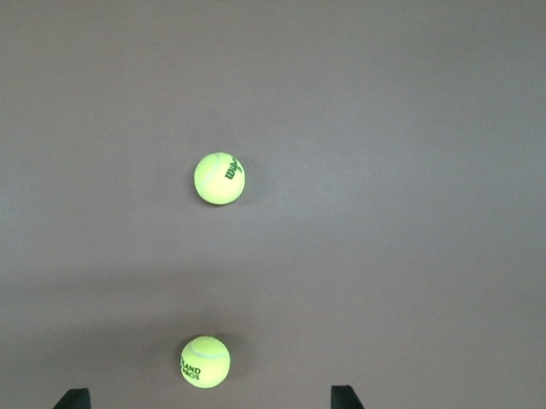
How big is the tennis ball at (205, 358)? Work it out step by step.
True size ≈ 6.5 cm
Endpoints: (205, 336), (205, 387)
Apparent size = 387 − 336 = 51 px
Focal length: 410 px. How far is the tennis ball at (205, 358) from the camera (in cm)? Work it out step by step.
Distance from the camera = focal length × true size / apparent size = 410 × 6.5 / 51 = 52.3 cm
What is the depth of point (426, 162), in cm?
57.4
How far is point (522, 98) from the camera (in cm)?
56.9
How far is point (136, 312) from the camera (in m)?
0.583
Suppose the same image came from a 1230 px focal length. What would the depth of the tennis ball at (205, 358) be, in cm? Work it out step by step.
Distance from the camera = focal length × true size / apparent size = 1230 × 6.5 / 51 = 156.8 cm
